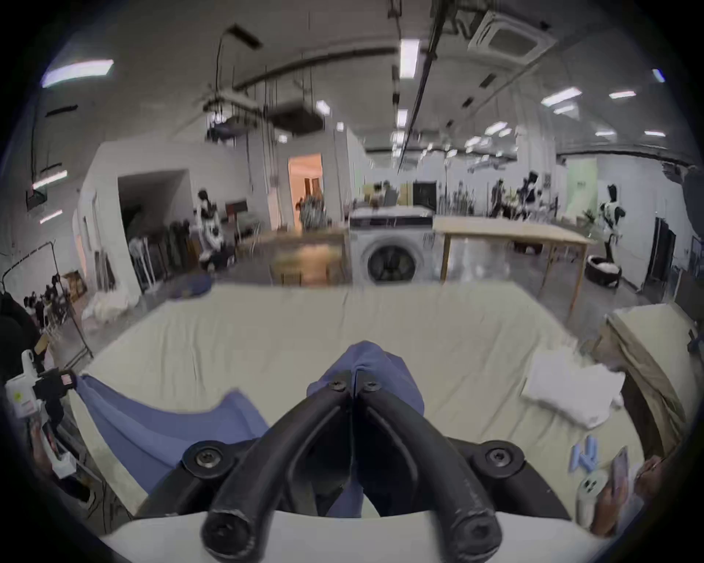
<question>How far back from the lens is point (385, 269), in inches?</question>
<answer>61.2 in</answer>
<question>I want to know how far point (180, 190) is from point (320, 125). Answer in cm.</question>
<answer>429.1 cm</answer>
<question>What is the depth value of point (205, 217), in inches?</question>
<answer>124.7 in</answer>
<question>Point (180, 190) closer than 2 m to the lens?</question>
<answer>no</answer>
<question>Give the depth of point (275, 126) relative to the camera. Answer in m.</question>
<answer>4.353 m</answer>
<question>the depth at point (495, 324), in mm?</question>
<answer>617 mm</answer>
